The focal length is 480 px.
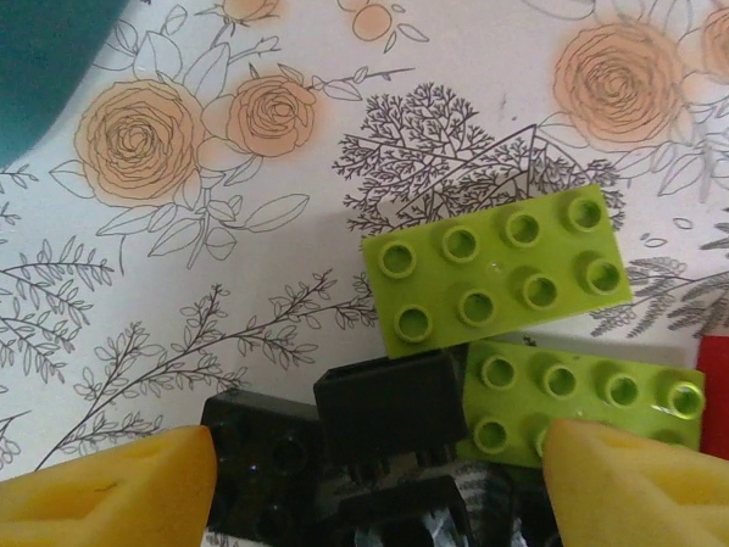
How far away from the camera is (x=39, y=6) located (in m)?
0.113

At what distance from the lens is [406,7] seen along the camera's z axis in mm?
147

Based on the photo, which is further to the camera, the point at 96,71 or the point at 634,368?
the point at 96,71

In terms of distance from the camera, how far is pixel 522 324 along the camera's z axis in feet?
0.383

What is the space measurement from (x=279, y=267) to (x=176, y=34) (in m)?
0.081

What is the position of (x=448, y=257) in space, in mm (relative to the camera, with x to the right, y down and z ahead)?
(20, -4, 116)

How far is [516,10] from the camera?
0.146 metres

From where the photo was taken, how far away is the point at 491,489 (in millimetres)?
128

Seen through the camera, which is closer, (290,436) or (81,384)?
(290,436)

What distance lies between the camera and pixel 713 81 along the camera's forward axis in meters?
0.142

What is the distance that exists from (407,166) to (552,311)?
0.059 meters

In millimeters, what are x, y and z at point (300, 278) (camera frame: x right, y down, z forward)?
(-19, 1, 140)

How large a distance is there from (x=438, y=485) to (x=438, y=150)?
3.69 inches

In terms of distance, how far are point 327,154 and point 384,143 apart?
0.018 meters

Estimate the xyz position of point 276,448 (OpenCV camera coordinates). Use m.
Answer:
(-0.021, 0.042, 0.115)

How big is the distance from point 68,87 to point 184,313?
0.241ft

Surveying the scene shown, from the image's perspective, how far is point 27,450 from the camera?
0.137m

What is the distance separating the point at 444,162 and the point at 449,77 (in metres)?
0.027

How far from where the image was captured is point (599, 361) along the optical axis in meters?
0.125

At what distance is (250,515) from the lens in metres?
0.114
